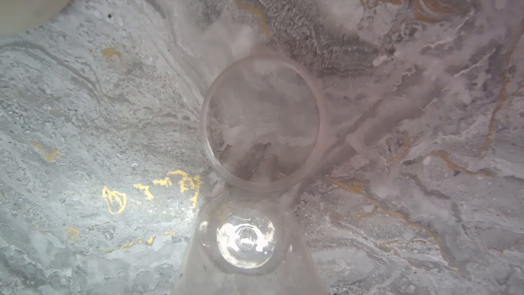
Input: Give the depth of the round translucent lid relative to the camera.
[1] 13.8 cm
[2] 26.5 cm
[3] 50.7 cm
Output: 1
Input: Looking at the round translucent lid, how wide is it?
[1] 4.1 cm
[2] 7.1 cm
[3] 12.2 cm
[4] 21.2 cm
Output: 2
